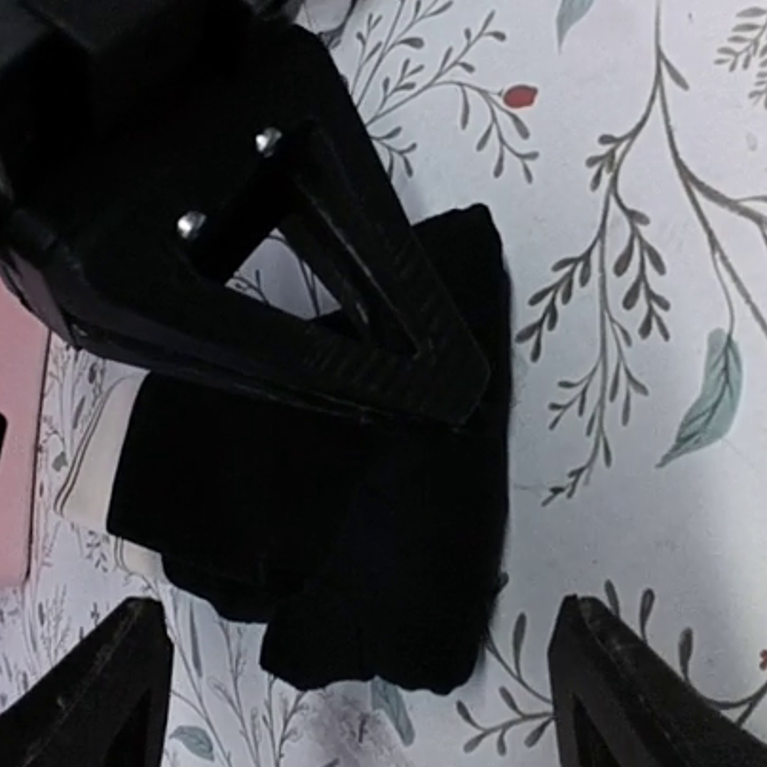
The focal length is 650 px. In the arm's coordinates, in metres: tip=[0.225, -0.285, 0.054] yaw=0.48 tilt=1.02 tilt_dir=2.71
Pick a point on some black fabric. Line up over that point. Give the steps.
Black fabric: pixel (261, 523)
Where the gripper would land: (530, 592)
Error right in the picture ~ -0.083 m
Error up in the picture ~ 0.014 m
Picture right, in the arm's axes = (cos(yaw), sin(yaw)) = (cos(0.48), sin(0.48)) = (0.887, 0.462)
Picture up, in the arm's axes = (-sin(yaw), cos(yaw)) = (-0.462, 0.887)
Move = error right * picture right + error up * picture up = -0.083 * (0.887, 0.462) + 0.014 * (-0.462, 0.887) = (-0.080, -0.026) m
Target = tip + move = (0.225, -0.285) + (-0.080, -0.026) = (0.145, -0.311) m
Length of the move = sqrt((-0.080)**2 + (-0.026)**2) = 0.084 m
Lined up before the move (within 0.02 m)? 0.084 >= 0.02, so no
